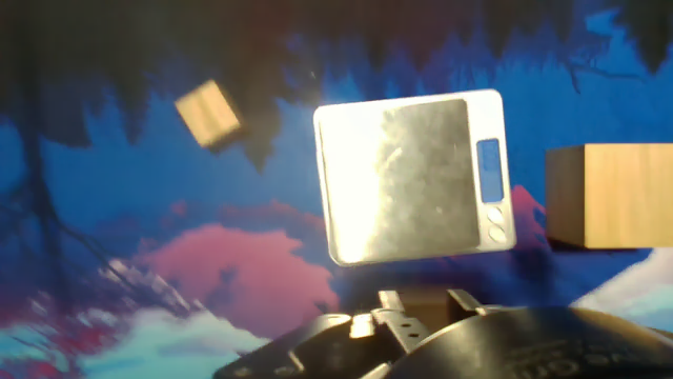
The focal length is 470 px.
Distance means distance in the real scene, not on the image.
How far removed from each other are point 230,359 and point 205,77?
20.0 cm

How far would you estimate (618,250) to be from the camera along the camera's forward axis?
0.335 meters

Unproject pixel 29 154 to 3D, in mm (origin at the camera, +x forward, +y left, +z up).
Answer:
(335, 220, 26)

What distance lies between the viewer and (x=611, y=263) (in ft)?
1.101

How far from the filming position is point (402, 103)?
1.050ft

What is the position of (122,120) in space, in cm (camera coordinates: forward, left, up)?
(33.3, 15.4, 4.9)

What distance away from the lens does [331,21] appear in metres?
0.328

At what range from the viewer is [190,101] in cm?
30.3

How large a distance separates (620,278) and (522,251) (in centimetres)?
7.2

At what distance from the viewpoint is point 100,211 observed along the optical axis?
1.106ft

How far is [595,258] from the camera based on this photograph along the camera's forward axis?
33.6cm

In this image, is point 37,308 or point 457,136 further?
point 37,308

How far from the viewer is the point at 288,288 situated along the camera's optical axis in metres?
0.338

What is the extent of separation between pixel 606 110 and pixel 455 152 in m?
0.112

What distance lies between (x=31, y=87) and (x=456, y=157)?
298 millimetres

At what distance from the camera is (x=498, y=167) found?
32.3cm

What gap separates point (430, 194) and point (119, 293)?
0.230 meters

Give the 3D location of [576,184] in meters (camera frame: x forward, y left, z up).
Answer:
(0.287, -0.140, 0.004)

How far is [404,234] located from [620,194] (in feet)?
0.429
